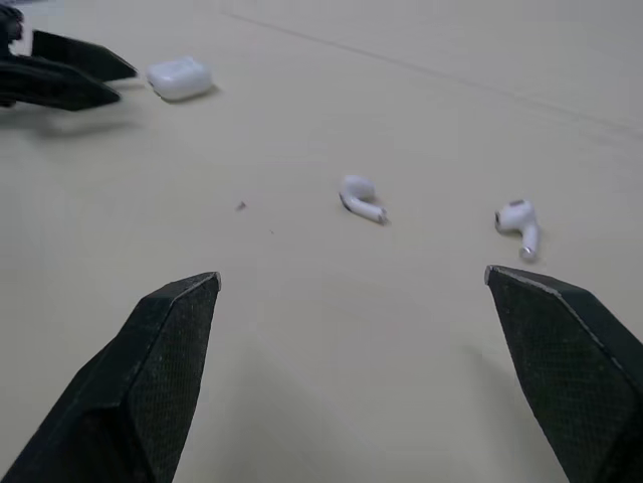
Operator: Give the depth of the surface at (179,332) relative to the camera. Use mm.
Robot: 74
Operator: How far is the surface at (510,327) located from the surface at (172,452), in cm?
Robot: 7.6
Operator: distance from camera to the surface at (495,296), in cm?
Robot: 9.9
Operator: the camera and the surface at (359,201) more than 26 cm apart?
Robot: No
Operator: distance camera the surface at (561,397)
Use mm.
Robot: 71
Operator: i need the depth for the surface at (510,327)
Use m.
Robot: 0.091
